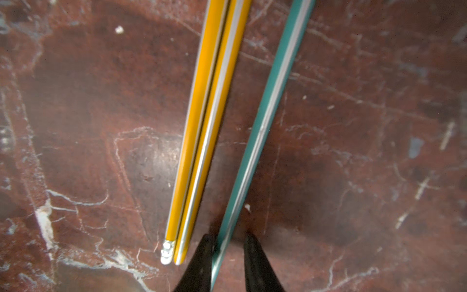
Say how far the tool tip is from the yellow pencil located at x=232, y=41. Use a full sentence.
The distance separating the yellow pencil located at x=232, y=41 from the fingertips is 94 mm.
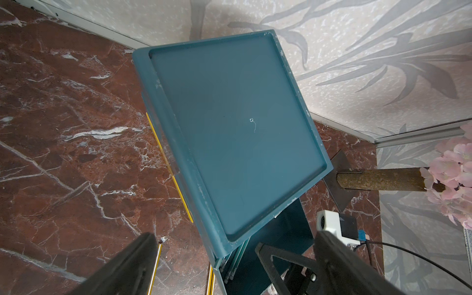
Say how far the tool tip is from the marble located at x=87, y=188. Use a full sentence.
The distance separating the marble located at x=87, y=188 from the fingertips is 337 mm.
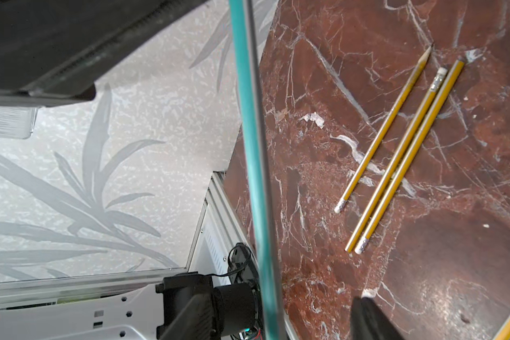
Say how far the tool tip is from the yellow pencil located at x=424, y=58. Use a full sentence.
The distance separating the yellow pencil located at x=424, y=58 from the fingertips is 238 mm.
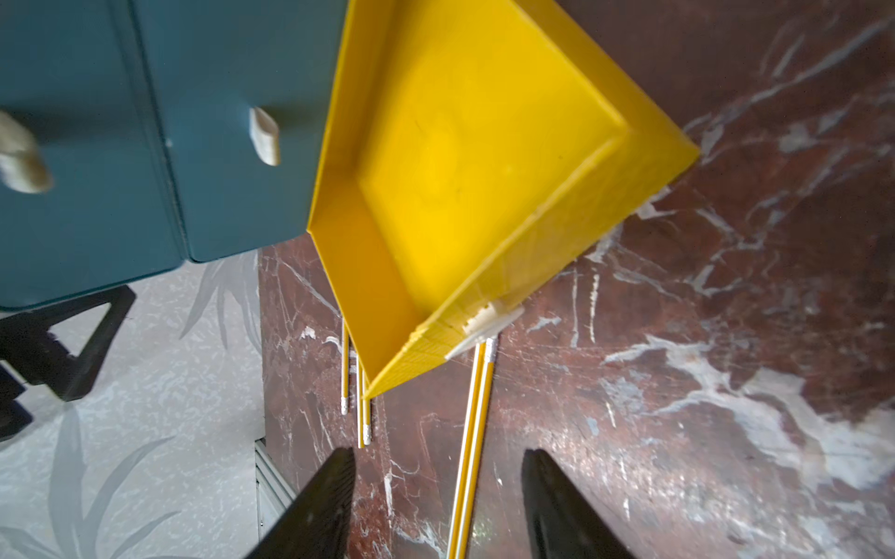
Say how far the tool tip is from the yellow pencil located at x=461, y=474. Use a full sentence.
The distance separating the yellow pencil located at x=461, y=474 from the fingertips is 149 mm.
